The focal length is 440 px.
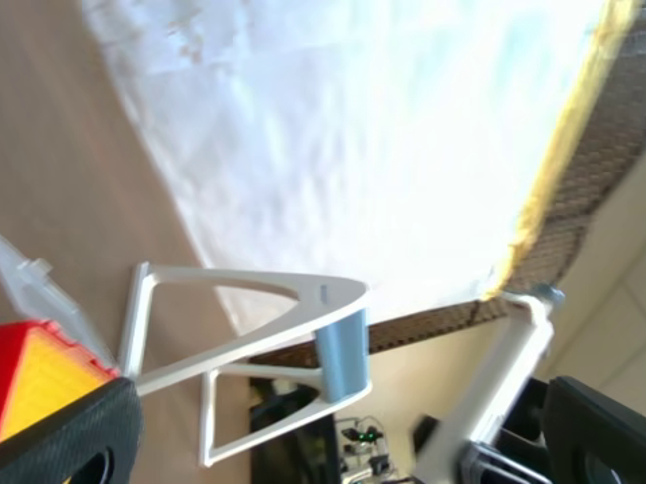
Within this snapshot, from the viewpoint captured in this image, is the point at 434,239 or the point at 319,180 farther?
the point at 434,239

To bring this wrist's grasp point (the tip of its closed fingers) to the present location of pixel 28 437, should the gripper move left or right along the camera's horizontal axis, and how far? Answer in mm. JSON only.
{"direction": "left", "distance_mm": 51}

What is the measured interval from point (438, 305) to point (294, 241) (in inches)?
20.68

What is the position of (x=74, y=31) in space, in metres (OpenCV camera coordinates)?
(-0.268, -0.228, 0.473)

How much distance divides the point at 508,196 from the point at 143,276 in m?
0.722

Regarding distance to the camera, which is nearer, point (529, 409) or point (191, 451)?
point (529, 409)

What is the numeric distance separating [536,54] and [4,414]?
747 millimetres

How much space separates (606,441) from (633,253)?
1394 millimetres

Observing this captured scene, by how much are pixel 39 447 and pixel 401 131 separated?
70.3 centimetres

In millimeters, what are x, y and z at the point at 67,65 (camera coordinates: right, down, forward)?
(-262, -182, 450)

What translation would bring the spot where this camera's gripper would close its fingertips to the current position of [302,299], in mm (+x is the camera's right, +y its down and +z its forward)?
(-25, 28, 391)

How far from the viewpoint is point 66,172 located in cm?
42.2

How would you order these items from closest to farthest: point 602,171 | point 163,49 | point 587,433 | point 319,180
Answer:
1. point 587,433
2. point 163,49
3. point 319,180
4. point 602,171

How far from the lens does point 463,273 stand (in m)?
1.097

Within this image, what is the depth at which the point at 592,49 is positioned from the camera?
2.187 feet

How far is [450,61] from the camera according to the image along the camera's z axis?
2.083 ft

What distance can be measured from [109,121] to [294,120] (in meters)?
0.254

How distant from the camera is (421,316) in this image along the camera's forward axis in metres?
1.216

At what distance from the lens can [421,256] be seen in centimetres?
100.5

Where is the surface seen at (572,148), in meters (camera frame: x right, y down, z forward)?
(0.483, -0.181, 0.832)

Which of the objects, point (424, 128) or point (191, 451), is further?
point (424, 128)

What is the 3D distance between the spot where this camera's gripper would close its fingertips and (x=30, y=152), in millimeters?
385

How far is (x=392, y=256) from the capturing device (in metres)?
0.982

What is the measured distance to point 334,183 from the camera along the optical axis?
77.7 cm

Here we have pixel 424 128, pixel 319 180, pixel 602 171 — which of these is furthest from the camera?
pixel 602 171

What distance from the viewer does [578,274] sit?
3.993 feet

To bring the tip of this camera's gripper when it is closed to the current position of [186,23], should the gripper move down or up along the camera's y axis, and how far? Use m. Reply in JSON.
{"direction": "up", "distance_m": 0.300}
